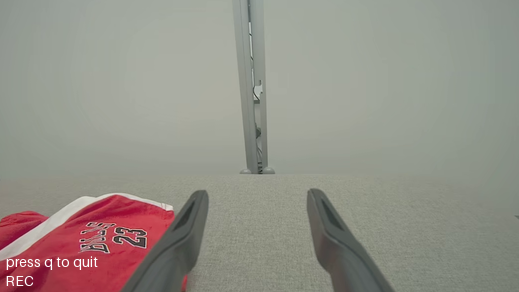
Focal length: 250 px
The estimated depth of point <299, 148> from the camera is 0.758 meters.
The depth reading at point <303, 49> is 0.660 meters.
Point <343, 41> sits 0.646 meters from the camera.
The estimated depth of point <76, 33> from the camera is 0.677 meters.
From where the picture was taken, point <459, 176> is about 0.736 meters away.
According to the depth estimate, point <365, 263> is 0.069 meters from the camera.
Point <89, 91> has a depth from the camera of 0.730 meters.
